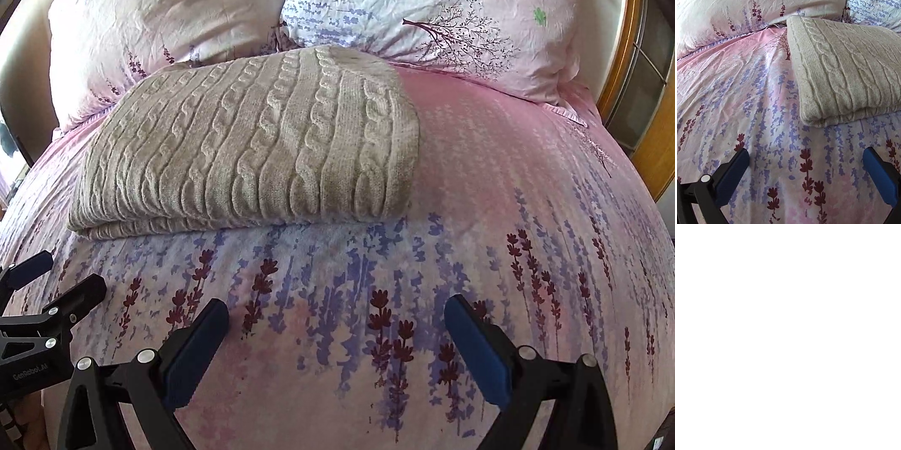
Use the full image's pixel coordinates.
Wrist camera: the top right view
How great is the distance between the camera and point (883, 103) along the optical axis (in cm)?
9.9

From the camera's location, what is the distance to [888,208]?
69 millimetres

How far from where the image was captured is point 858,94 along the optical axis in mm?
98

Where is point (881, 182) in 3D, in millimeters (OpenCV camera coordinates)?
(59, 47, 66)

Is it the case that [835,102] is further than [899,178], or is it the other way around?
[835,102]

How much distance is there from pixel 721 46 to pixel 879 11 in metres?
0.39

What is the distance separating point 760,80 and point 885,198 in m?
0.18

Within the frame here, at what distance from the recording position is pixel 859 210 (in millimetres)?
75

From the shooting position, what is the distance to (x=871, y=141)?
0.11 metres

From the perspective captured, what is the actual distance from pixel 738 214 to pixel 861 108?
14.3cm

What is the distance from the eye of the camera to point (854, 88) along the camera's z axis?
9.9cm

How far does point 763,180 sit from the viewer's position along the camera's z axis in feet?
0.34

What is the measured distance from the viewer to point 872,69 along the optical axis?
3.99 inches

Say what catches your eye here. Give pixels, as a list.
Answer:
- folded beige cable-knit sweater (865, 73)

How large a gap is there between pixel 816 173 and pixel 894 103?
9.6 centimetres

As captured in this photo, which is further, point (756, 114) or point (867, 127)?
point (756, 114)

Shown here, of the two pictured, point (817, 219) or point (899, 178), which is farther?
point (817, 219)

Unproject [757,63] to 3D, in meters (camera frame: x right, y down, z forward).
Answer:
(-0.052, -0.077, 0.207)
